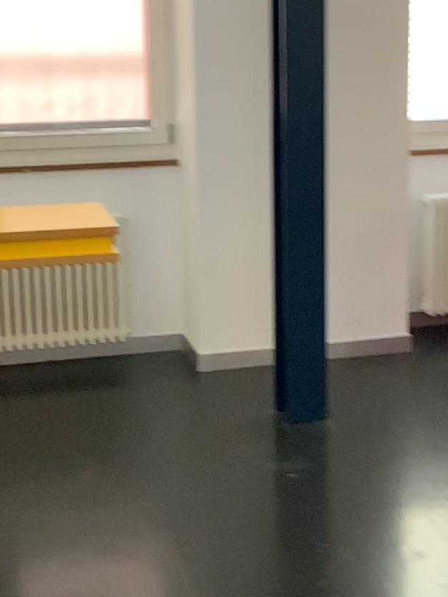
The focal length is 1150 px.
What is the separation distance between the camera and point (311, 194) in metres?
4.29

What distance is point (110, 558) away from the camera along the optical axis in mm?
3402

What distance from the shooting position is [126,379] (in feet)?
16.4

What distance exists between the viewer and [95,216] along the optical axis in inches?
154

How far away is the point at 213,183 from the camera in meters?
4.98

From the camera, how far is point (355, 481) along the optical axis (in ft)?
12.8

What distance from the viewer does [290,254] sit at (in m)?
4.36

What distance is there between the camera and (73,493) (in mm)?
3853

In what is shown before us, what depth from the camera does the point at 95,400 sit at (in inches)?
187
